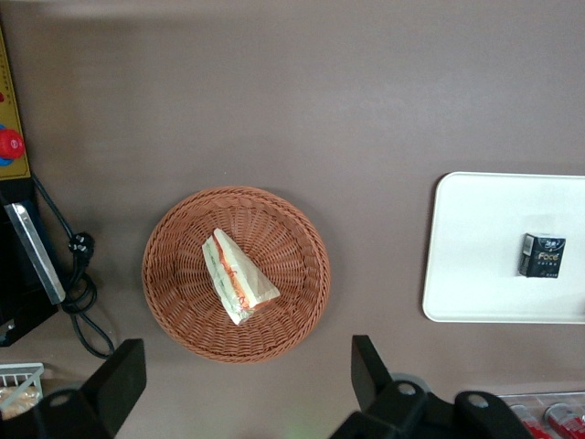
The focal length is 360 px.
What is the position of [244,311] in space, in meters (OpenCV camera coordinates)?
(-0.069, 0.119, 0.485)

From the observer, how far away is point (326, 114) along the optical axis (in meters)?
0.556

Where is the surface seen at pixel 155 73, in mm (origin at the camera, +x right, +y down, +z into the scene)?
(-211, -229, 536)

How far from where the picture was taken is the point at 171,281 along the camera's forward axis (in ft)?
1.925

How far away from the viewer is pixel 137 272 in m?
0.603

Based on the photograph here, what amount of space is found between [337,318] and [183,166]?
370 millimetres

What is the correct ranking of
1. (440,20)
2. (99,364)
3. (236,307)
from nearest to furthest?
1. (236,307)
2. (440,20)
3. (99,364)

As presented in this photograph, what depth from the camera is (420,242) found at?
0.605 meters

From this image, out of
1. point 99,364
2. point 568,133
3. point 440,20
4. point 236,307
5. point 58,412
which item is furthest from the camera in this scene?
point 99,364

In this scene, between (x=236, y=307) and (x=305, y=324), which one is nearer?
(x=236, y=307)

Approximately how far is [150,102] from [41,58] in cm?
16.8

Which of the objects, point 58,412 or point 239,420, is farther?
point 239,420

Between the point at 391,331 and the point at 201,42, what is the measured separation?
57.4 cm

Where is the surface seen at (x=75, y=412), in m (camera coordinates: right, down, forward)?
(-0.059, 0.051, 0.095)

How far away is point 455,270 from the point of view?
0.616 metres

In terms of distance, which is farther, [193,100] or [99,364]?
[99,364]

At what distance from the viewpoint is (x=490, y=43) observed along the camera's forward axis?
0.539 metres

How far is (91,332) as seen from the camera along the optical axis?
0.625 metres

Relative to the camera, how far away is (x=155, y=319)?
0.562 metres

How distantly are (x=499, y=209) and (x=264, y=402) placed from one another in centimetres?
54.6

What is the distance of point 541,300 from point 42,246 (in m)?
0.827

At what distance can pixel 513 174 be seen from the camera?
583 millimetres

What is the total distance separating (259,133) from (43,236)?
0.382 m
